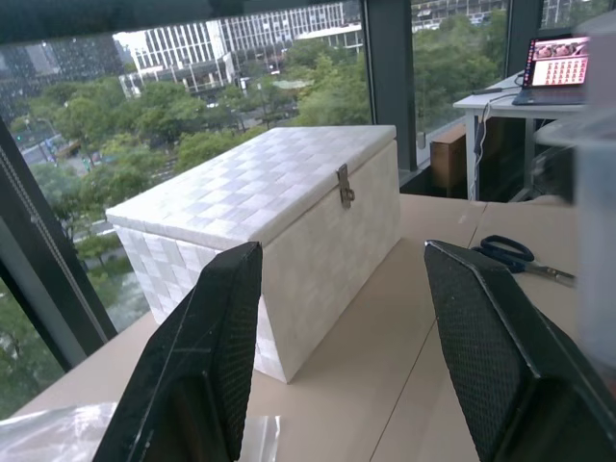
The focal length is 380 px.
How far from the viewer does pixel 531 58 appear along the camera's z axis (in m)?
1.427

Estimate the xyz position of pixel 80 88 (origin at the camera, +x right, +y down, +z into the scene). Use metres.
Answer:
(-0.531, -0.333, 0.878)

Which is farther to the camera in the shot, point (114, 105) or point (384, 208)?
point (114, 105)

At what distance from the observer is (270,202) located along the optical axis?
0.371 metres

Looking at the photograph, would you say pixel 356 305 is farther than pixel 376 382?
Yes

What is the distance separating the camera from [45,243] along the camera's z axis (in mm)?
694

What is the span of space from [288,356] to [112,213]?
25.2 centimetres

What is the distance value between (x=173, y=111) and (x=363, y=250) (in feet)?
2.599

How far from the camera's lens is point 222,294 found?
72 millimetres

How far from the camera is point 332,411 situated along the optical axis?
14.20 inches

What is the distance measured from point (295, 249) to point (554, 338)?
0.315m

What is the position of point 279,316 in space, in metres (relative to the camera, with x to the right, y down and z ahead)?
(-0.029, 0.081, 0.369)

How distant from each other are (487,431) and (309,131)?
54.3cm

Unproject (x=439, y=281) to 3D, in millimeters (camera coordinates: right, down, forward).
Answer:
(32, 12, 95)

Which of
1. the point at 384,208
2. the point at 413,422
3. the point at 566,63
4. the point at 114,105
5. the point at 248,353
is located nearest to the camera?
the point at 248,353

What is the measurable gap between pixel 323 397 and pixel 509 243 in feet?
1.126

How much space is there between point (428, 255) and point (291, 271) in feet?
0.900

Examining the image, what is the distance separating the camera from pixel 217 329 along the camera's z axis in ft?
0.214

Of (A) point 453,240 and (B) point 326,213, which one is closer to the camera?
(B) point 326,213

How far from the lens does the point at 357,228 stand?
47.8 centimetres

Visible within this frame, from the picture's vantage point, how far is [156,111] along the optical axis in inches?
39.99

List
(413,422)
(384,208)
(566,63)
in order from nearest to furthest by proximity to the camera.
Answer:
(413,422) < (384,208) < (566,63)

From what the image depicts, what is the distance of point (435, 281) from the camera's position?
0.098m
